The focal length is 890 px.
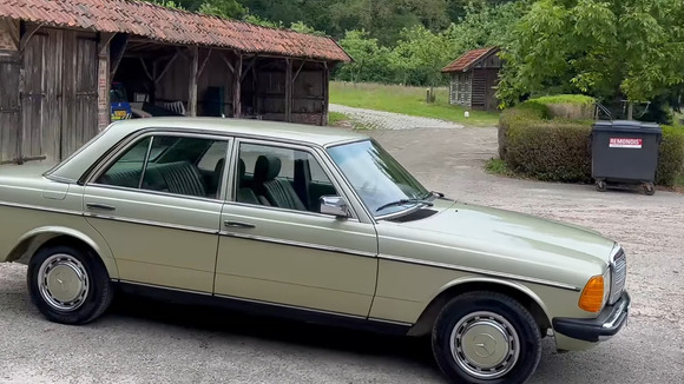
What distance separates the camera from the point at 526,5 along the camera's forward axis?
2759cm

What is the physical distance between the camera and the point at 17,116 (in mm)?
15733

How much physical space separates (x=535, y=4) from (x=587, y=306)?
16.8 m

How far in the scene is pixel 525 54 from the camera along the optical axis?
21.5 meters

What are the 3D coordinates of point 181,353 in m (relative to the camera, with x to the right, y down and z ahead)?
(-1.06, 1.07, 5.86)

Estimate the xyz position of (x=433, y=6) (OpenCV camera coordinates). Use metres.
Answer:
(7.42, -15.09, 72.67)

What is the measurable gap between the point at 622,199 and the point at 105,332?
12.7m

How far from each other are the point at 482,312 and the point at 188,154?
90.6 inches

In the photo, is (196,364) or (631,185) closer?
(196,364)

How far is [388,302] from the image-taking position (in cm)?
558

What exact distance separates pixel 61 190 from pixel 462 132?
94.5ft

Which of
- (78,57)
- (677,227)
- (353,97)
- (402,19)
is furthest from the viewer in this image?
(402,19)

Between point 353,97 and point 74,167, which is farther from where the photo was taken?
point 353,97

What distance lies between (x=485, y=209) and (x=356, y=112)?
113ft

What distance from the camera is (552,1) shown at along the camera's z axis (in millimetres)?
21175

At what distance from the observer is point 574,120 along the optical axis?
21358mm

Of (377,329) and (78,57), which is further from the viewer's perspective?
(78,57)

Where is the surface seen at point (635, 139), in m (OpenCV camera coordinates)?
(5.74, -1.03, 17.67)

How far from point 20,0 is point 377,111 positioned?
2928 cm

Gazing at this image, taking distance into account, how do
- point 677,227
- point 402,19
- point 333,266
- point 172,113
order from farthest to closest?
point 402,19, point 172,113, point 677,227, point 333,266

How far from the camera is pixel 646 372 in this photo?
6.11 meters

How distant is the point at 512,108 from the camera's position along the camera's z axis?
967 inches

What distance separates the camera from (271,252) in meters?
5.76
